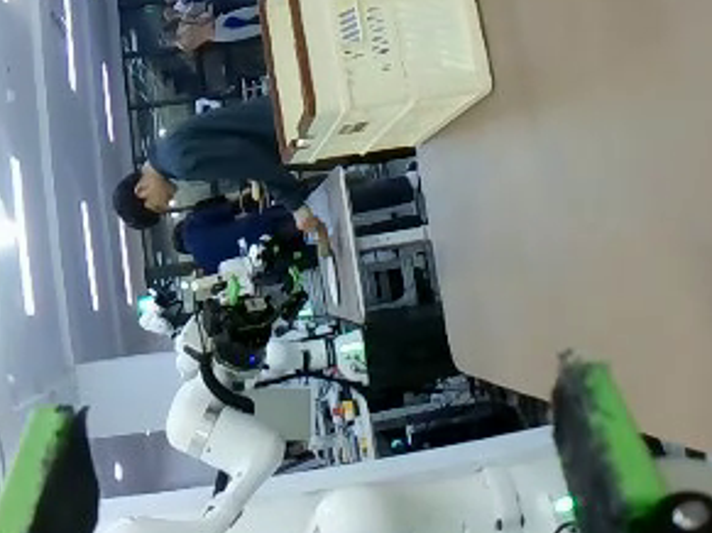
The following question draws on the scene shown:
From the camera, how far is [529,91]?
0.84 meters

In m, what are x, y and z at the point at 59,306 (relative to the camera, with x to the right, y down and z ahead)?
(-1.821, 0.277, 5.253)

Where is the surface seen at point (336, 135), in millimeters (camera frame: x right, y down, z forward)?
(-23, -154, 1037)

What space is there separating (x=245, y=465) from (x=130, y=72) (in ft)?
15.39

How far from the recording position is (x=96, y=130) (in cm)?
543.3

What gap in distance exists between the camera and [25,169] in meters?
4.94

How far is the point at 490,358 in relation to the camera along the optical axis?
1110 millimetres

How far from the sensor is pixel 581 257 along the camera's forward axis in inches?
30.83

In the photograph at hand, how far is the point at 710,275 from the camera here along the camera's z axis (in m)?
0.57

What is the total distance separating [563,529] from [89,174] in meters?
4.93

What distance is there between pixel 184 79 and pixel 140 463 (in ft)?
8.36

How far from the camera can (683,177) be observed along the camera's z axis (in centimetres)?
58.5

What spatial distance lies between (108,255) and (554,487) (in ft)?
16.52

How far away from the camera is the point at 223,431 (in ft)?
4.23

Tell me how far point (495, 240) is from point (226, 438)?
531 mm

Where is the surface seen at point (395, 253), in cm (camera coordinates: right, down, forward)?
(18.0, -5.9, 404.8)

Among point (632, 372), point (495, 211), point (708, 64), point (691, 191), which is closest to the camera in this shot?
point (708, 64)

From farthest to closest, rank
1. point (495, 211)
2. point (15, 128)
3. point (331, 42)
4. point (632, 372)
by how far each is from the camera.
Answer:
point (15, 128), point (495, 211), point (331, 42), point (632, 372)

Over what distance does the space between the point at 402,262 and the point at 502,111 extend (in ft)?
10.39

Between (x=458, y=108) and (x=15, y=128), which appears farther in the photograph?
(x=15, y=128)

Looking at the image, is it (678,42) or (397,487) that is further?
(397,487)

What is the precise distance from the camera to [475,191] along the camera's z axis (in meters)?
1.07

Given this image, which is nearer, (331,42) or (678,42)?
(678,42)
